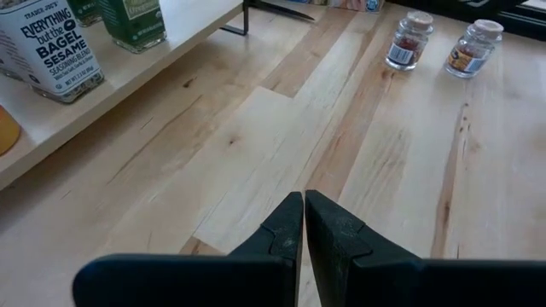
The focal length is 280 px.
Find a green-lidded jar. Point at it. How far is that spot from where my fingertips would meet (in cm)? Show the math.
Where the fingertips would meet: at (300, 204), depth ≈ 11.0 cm
Green-lidded jar: at (131, 16), depth ≈ 24.4 cm
Ahead = object depth - fingertip depth = 24.4 - 11.0 = 13.4 cm
Right of the fingertips ≈ -13.7 cm
Down from the fingertips ≈ -14.3 cm
Distance = √(ahead² + right² + down²) = √(13.4² + (-13.7)² + (-14.3)²) = 23.9 cm
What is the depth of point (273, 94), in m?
0.310
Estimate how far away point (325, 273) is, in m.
0.076
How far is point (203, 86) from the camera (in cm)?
31.1
